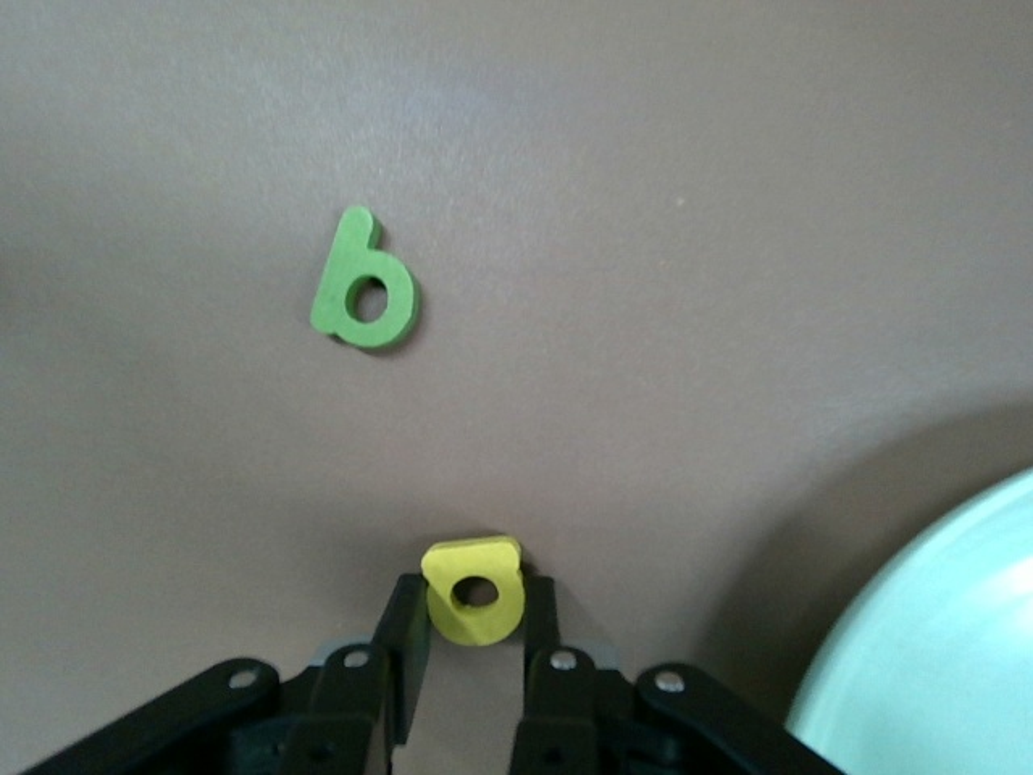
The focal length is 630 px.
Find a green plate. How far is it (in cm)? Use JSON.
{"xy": [953, 662], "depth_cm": 15.0}
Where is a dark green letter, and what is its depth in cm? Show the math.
Location: (363, 283)
Endpoints: (325, 266), (421, 297)
Size in pixels = √((421 − 325)² + (297 − 266)²) = 101 px
True size ≈ 2.5 cm
Distance = focal length × true size ÷ size in pixels = 630 × 2.5 ÷ 101 = 15.6 cm
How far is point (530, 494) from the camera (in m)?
0.16
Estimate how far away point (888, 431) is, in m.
0.16
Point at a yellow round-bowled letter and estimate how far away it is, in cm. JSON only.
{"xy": [473, 588], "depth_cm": 15.9}
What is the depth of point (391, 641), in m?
0.13
